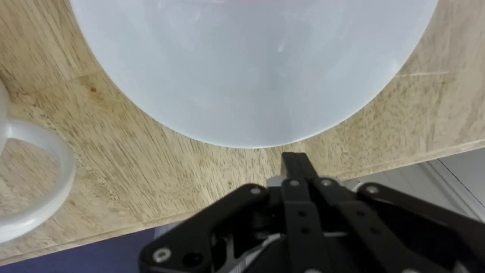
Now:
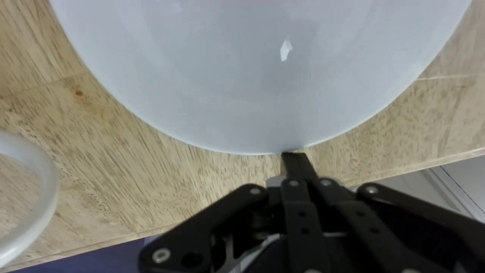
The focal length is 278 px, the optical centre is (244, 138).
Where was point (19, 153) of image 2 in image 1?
[41, 141]
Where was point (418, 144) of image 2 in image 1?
[406, 138]
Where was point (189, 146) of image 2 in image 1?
[190, 139]
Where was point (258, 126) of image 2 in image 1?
[251, 119]
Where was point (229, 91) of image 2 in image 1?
[224, 87]
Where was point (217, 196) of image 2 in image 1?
[217, 188]
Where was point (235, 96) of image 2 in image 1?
[229, 92]
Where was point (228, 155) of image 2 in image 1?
[226, 148]
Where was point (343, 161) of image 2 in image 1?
[334, 154]
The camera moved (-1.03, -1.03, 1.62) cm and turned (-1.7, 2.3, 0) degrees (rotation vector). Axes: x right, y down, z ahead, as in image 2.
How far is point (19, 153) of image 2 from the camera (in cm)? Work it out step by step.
In image 1: (41, 141)
Lens distortion: small
Corrected for the turn = (41, 141) rotated by (1.7, -2.3, 0) degrees = (23, 133)
Shift in y = 133 − 153 = -20 px
Pixels from centre = 133 − 138 = -5 px
Depth = (focal length × move down − pixels from centre × move ahead) ÷ shift = (278 × (-1.03) − (-5) × 1.62) ÷ (-20) = (-286.34 − (-8.1)) ÷ (-20) = -278.24 ÷ (-20) = 13.9 cm
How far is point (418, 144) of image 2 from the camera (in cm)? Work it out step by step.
In image 1: (406, 138)
Lens distortion: small
Corrected for the turn = (406, 138) rotated by (1.7, -2.3, 0) degrees = (391, 130)
Shift in x = 391 − 418 = -27 px
Pixels from centre = 391 − 244 = 147 px
Depth = (focal length × move right − pixels from centre × move ahead) ÷ shift = (278 × (-1.03) − 147 × 1.62) ÷ (-27) = (-286.34 − 238.14) ÷ (-27) = -524.48 ÷ (-27) = 19.4 cm
